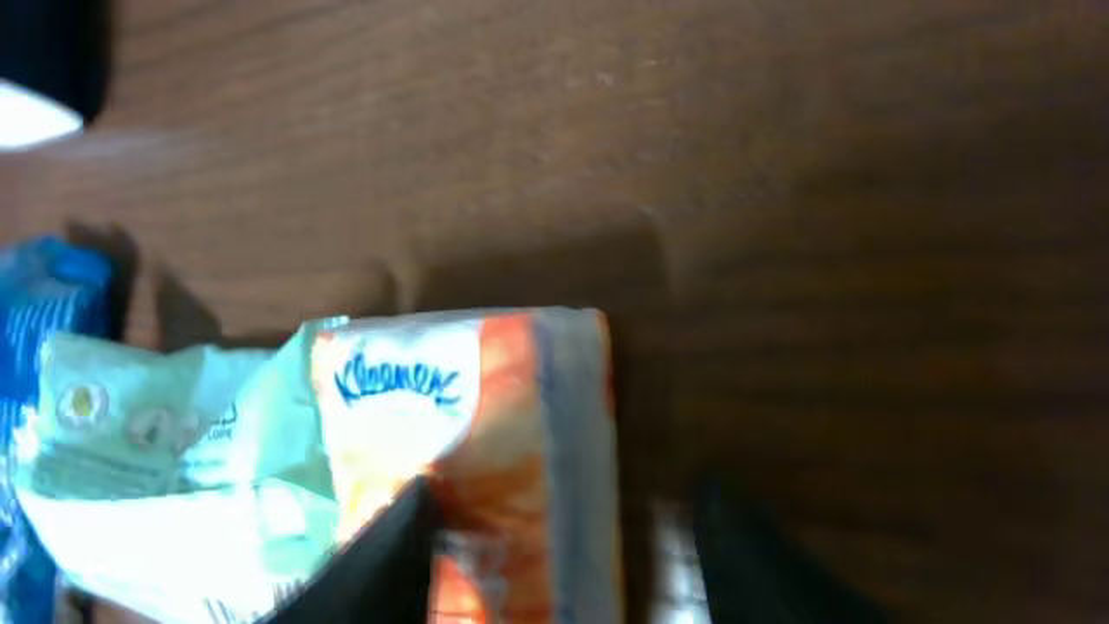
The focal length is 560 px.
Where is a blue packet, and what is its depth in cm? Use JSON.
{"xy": [56, 276], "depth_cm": 19.0}
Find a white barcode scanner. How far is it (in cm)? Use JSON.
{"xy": [52, 28], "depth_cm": 19.0}
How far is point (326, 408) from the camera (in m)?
0.099
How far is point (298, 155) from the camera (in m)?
0.148
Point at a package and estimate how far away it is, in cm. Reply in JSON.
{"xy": [463, 396], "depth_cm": 8.5}
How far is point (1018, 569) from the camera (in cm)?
7.6
